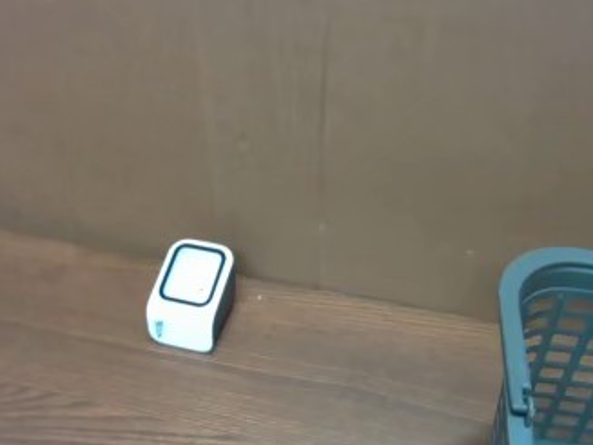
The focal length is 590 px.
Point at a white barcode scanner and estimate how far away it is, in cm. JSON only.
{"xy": [191, 300], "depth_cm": 74.3}
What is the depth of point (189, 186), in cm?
79.1
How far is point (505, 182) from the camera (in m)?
0.67
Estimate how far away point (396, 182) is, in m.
0.70
